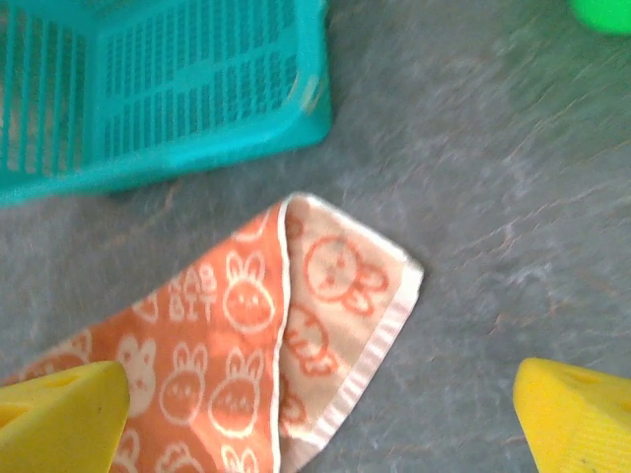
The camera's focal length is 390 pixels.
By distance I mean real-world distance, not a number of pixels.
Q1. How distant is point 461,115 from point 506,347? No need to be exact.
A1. Just about 16 cm.

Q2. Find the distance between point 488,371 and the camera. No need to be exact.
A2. Roughly 24 cm from the viewpoint.

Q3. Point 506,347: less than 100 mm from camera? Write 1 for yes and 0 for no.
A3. 0

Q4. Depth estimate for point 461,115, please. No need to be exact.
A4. Its depth is about 26 cm.

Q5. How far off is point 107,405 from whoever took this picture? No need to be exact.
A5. That's 9 cm.

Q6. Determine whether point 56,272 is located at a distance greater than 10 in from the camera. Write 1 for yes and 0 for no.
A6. 1

